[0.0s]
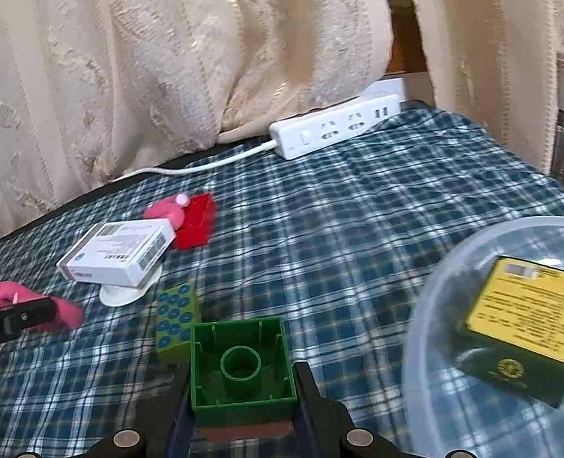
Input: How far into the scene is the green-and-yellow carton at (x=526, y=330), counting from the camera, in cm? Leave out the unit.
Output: 12.8
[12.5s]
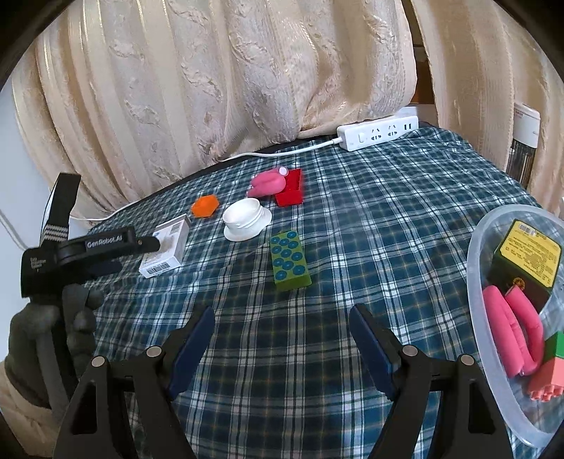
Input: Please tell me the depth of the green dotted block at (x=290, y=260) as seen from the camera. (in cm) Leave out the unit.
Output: 18.8
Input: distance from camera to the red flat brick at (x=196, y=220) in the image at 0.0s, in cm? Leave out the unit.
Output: 30.9
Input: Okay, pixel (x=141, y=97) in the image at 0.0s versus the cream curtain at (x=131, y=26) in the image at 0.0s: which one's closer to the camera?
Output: cream curtain at (x=131, y=26) in the image at 0.0s
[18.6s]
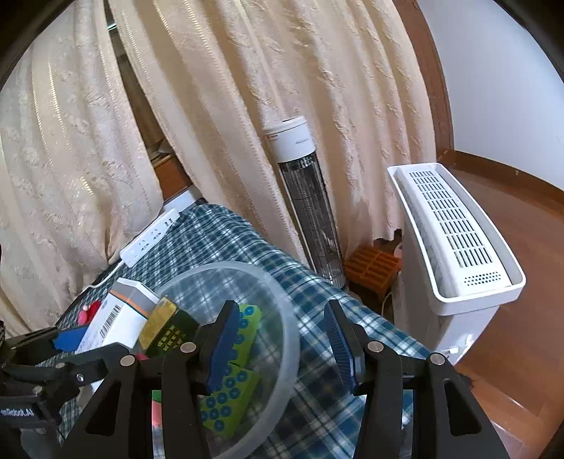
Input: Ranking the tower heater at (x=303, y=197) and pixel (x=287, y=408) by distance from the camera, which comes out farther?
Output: tower heater at (x=303, y=197)
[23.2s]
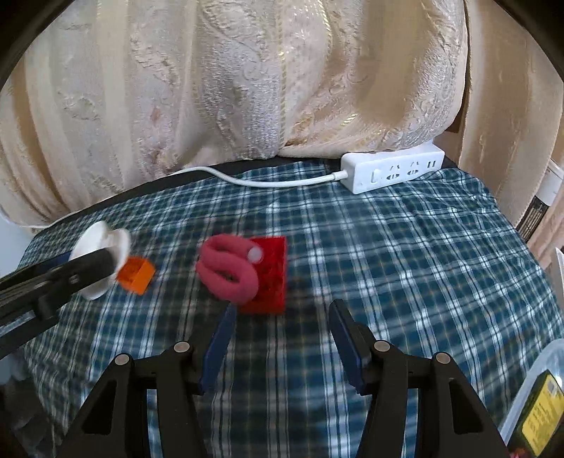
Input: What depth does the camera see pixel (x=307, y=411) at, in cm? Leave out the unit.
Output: 11.0
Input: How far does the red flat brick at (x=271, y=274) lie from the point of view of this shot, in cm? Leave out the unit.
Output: 15.8
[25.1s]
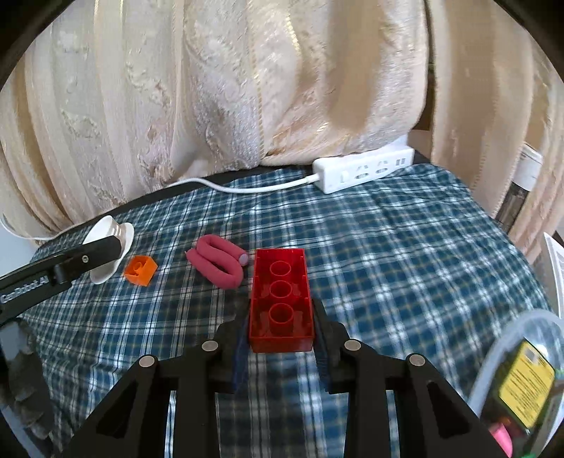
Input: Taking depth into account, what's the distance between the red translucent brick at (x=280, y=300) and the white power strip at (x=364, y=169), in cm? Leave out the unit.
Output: 25.8
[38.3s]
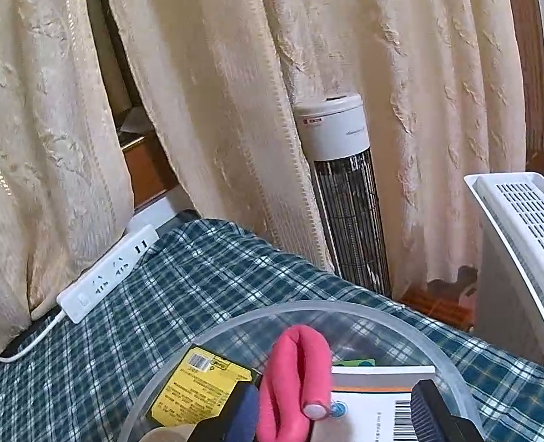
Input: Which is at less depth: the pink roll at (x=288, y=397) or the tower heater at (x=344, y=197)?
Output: pink roll
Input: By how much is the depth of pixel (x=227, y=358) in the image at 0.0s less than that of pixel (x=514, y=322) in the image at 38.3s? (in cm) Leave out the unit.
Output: 38.0
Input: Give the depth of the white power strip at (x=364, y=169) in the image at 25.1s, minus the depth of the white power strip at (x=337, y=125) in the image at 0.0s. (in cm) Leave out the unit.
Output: -14.3
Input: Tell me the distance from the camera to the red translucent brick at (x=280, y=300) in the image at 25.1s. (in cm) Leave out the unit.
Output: 10.5
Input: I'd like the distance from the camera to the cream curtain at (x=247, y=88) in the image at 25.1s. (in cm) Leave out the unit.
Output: 22.0
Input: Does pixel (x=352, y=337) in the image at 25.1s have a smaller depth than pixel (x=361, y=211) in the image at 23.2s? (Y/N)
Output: Y
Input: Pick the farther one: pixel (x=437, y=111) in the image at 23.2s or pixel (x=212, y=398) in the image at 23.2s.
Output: pixel (x=437, y=111) in the image at 23.2s
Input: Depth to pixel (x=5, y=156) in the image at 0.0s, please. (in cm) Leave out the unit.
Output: 45.0
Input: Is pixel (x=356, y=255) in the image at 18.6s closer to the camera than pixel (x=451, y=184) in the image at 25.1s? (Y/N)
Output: N
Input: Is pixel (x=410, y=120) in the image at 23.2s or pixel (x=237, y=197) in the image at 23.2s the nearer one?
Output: pixel (x=410, y=120) in the image at 23.2s
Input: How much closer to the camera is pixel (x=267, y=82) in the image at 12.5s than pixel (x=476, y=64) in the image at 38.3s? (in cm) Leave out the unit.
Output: 52.2
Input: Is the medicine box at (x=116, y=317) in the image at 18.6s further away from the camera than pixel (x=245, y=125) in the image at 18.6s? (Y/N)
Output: N
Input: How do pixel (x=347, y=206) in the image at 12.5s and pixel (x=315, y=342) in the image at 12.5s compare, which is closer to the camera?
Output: pixel (x=315, y=342) in the image at 12.5s
